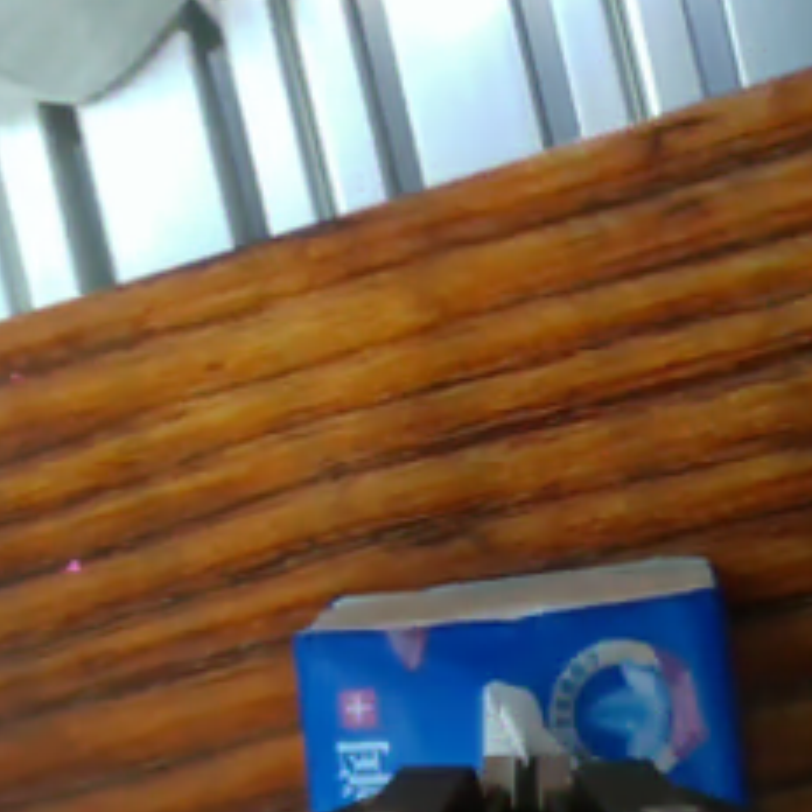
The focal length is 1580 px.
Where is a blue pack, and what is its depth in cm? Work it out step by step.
Pixel: (554, 663)
Edges: (302, 723), (730, 678)
Span in pixels = √((730 − 302)² + (723 − 678)²) = 430 px
Real span ≈ 9.1 cm
Depth = focal length × real span ÷ span in pixels = 1580 × 9.1 ÷ 430 = 33.4 cm
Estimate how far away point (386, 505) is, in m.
0.381
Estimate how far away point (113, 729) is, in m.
0.386
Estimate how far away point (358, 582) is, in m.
0.381
